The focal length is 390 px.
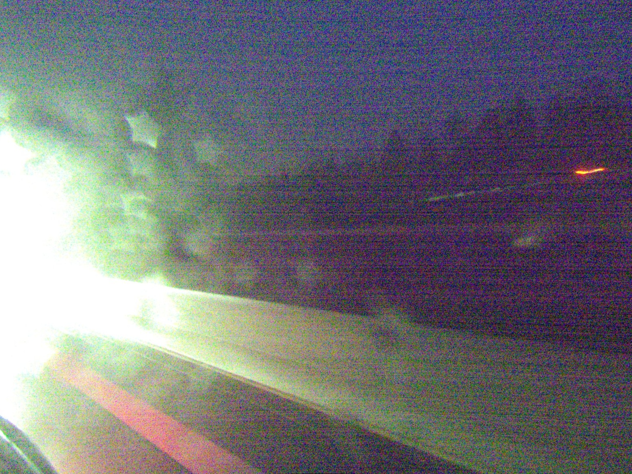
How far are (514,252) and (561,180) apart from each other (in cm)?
3916

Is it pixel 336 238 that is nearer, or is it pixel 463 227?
pixel 463 227

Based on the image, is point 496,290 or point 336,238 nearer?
point 496,290

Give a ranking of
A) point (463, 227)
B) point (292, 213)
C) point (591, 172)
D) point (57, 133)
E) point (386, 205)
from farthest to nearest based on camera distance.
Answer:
point (386, 205)
point (591, 172)
point (292, 213)
point (463, 227)
point (57, 133)

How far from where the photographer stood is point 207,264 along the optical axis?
6413 millimetres

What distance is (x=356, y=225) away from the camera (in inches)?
216

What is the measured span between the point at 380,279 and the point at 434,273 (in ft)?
1.88

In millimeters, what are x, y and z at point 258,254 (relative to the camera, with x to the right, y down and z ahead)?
(-882, 269, 6062)

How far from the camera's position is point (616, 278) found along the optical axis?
282 cm

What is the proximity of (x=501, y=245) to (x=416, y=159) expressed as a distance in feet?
155

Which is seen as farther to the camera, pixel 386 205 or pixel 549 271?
pixel 386 205

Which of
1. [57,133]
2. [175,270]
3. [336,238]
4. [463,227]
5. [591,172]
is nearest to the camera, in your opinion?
[57,133]

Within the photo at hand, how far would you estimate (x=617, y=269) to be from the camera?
2944 millimetres

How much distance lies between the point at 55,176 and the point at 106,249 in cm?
730

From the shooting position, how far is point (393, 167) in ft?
164

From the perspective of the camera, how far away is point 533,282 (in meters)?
3.09

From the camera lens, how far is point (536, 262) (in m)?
3.37

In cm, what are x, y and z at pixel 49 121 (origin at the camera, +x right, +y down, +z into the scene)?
(-85, -36, 127)

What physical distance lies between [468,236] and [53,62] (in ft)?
12.6

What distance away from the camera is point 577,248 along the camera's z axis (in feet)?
11.0

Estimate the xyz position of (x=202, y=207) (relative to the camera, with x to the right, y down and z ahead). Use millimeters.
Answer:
(-18980, -4842, 66699)

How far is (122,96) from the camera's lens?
136cm

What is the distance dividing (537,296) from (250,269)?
12.1ft
